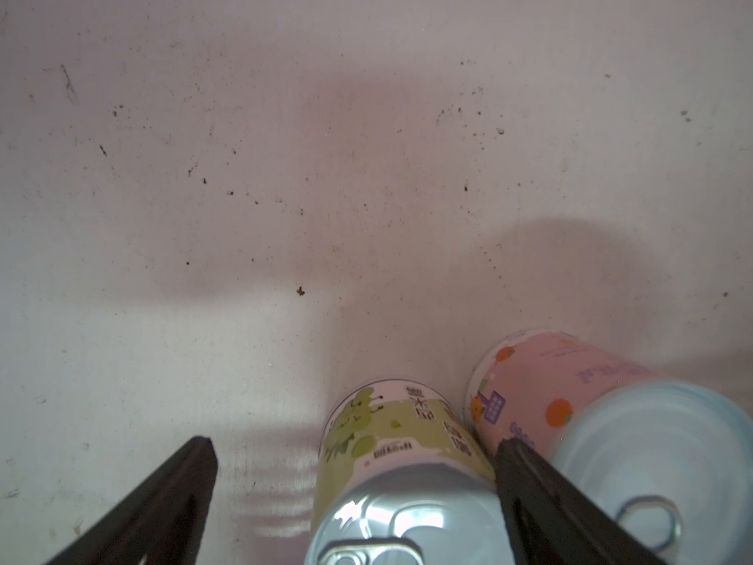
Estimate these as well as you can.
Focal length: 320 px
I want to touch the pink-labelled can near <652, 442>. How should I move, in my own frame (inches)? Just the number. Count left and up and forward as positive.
-3.6, 0.1, 0.1
